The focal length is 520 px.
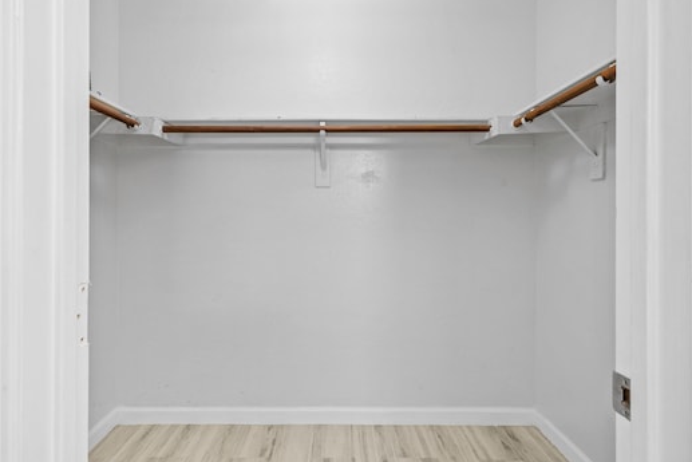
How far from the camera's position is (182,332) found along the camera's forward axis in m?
2.74

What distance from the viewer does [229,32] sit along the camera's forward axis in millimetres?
2677

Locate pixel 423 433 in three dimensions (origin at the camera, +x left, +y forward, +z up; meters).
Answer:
(-0.38, 2.64, -1.00)

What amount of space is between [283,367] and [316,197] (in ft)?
3.00

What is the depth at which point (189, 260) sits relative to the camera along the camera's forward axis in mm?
2731

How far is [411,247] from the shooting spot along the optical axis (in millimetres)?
2765

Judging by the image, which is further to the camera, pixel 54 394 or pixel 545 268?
pixel 545 268

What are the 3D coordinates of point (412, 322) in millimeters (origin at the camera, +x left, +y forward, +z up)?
(-350, 2775, -478)

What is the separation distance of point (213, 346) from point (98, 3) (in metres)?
1.79

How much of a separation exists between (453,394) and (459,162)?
3.98 feet

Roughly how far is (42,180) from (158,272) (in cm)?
229

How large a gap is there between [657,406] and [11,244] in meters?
0.77

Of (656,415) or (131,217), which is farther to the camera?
(131,217)

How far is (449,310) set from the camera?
2777 millimetres

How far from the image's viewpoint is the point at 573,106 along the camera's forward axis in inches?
80.3

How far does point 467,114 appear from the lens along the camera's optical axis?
2727 millimetres

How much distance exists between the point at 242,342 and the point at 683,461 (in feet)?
7.64

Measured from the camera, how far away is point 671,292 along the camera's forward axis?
0.65 m

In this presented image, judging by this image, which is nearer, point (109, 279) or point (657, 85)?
point (657, 85)

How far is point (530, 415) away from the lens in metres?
2.76

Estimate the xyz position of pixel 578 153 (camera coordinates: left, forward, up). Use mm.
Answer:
(-1003, 2274, 336)
